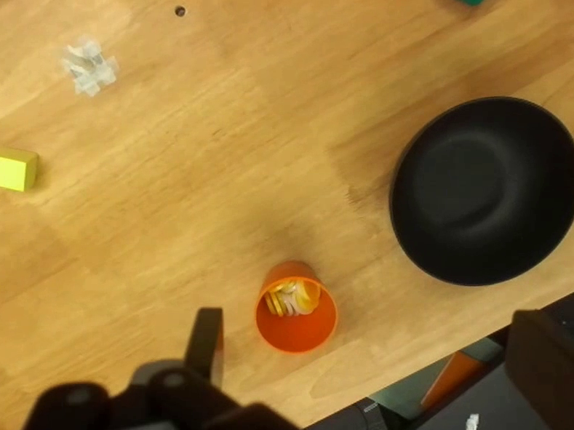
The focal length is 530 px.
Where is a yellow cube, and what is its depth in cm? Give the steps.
Position in the image: (14, 162)
Edge pixels: (8, 188), (15, 149)
Apparent span = √((15 - 8)² + (188 - 149)²) = 40 px
True span ≈ 3.8 cm
Distance = focal length · true span / apparent span = 530 · 3.8 / 40 = 50.4 cm
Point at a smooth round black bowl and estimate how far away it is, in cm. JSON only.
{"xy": [485, 191], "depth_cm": 54.1}
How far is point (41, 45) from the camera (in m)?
0.495
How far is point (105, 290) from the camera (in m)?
0.572
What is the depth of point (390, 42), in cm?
49.7
